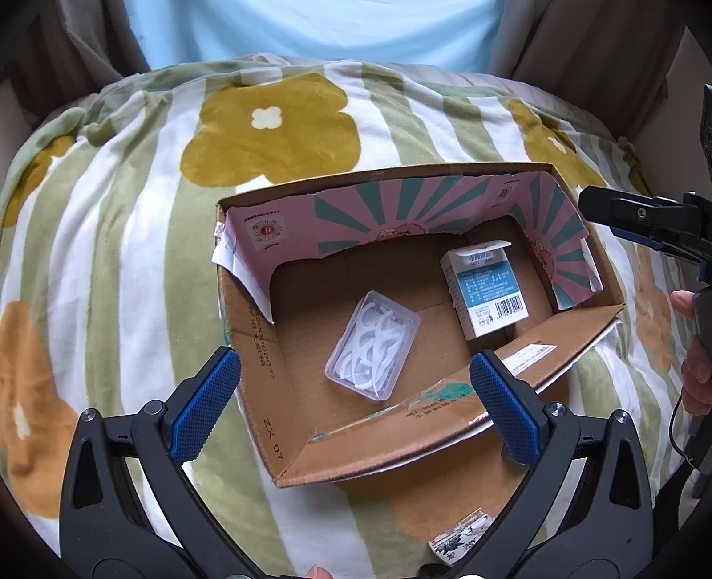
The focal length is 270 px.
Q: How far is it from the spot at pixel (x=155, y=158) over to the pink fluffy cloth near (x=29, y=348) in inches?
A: pink fluffy cloth not found
Q: Does this frame include the blue-and-white carton? True or false?
A: true
Q: Locate a cardboard box with one point.
A: (x=267, y=401)
